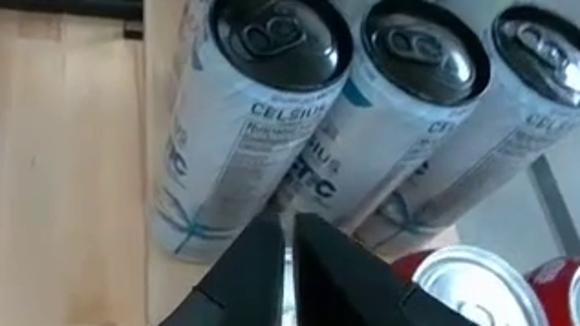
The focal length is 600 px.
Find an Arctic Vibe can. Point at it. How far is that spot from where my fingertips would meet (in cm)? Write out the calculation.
Where the fingertips would meet: pixel (299, 243), depth ≈ 10.9 cm
Arctic Vibe can: pixel (271, 44), depth ≈ 20.7 cm
Ahead = object depth - fingertip depth = 20.7 - 10.9 = 9.8 cm
Right of the fingertips ≈ 0.0 cm
Down from the fingertips ≈ -5.2 cm
Distance = sqrt(ahead^2 + right^2 + down^2) = sqrt(9.8^2 + 0.0^2 + (-5.2)^2) = 11.1 cm
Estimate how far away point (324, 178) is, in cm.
26.1
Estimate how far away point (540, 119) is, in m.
0.234
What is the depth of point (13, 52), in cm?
54.0
